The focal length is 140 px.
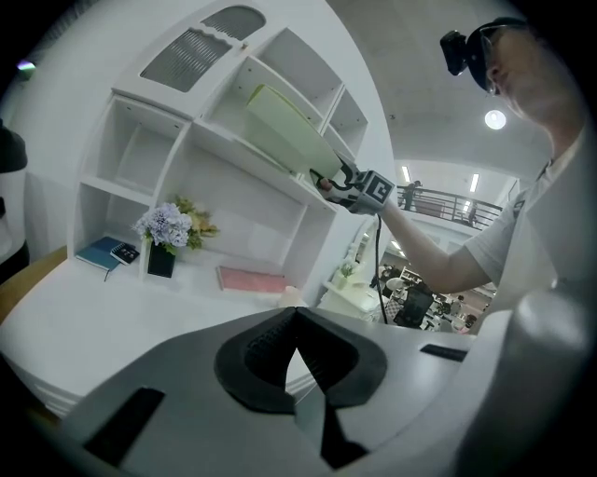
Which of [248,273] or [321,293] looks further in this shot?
[321,293]

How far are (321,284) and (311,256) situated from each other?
598mm

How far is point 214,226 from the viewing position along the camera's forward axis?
1.792 ft

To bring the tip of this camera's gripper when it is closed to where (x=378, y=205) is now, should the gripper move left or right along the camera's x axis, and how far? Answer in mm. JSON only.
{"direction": "right", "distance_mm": 155}

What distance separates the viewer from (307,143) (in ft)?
0.899

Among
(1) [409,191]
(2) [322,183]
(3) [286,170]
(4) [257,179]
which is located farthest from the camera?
(1) [409,191]

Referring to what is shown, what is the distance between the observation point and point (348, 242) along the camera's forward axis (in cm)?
126.8

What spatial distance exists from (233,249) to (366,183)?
2.140 ft

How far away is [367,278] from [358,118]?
187.0 cm

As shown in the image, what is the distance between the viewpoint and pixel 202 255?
0.595 meters

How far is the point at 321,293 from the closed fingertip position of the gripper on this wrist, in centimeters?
127.9

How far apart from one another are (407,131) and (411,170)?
126.2 centimetres

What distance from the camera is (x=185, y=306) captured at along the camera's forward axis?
32.9 cm

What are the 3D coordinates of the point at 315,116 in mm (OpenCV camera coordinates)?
(90, -521, 487)

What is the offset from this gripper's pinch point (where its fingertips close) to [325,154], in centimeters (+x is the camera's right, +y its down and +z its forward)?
(6.1, -24.6, 17.8)

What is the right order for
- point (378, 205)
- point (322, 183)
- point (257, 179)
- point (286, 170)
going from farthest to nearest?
point (257, 179), point (286, 170), point (322, 183), point (378, 205)

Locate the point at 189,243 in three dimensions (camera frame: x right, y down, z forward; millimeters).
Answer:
(-416, 19, 486)

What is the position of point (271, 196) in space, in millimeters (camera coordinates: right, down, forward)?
(-122, -229, 731)

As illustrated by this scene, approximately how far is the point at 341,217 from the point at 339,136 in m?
0.644

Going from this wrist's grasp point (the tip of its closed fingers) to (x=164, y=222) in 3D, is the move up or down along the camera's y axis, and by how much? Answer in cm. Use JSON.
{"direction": "up", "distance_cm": 9.4}

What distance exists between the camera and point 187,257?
0.551 metres

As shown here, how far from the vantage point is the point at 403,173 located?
387.0 cm

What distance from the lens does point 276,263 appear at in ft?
2.870

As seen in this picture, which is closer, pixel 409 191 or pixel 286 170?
pixel 286 170

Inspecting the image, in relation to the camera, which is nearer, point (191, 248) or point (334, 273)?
point (191, 248)

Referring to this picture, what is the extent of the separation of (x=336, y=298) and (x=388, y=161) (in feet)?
5.279

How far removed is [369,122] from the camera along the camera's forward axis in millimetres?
662
